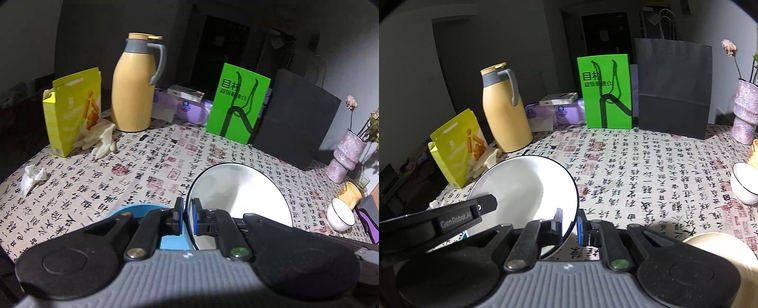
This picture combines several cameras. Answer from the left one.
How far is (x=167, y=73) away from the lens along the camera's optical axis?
2968 millimetres

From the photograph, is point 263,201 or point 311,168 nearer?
point 263,201

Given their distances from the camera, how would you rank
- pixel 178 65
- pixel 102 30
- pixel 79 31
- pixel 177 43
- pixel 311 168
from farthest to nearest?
1. pixel 178 65
2. pixel 177 43
3. pixel 102 30
4. pixel 79 31
5. pixel 311 168

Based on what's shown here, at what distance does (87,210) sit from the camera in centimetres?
29.3

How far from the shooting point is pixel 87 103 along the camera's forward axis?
43.2 cm

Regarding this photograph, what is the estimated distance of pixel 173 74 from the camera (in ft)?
10.925

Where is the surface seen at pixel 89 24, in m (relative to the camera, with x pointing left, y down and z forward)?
(1.594, -2.145, 1.903)

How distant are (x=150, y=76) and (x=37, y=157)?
0.404 metres

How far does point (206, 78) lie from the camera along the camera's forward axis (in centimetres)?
407.8

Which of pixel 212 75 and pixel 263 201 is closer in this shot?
pixel 263 201

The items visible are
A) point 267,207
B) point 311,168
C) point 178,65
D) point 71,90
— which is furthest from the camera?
point 178,65

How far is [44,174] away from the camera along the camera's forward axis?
30.6cm

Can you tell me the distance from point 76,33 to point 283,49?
3444mm

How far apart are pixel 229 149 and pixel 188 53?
3.905 m

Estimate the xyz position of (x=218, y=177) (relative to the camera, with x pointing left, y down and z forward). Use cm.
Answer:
(-3.0, 2.0, 18.1)

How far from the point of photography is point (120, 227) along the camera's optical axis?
7.5cm

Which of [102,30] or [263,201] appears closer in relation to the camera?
[263,201]

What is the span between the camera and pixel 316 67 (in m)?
1.536

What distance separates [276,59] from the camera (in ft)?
8.238

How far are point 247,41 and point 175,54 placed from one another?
1933mm

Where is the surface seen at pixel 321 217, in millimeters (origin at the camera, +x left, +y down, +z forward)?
(-414, 188, 414)

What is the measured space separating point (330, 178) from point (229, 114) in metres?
0.576
